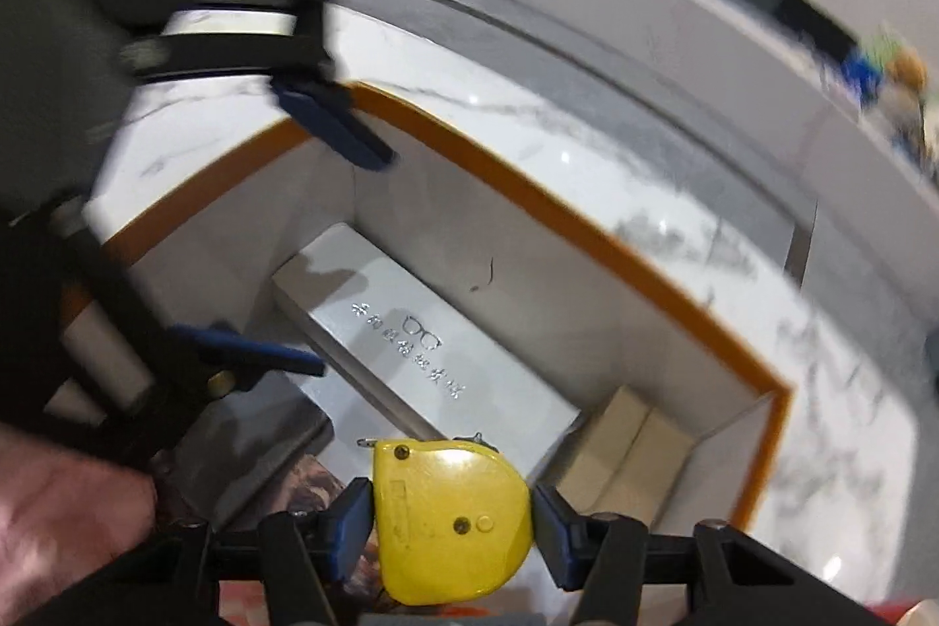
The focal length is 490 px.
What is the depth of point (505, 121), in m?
0.403
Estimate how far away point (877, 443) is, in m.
0.316
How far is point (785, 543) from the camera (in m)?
0.268
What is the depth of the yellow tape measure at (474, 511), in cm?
12.8
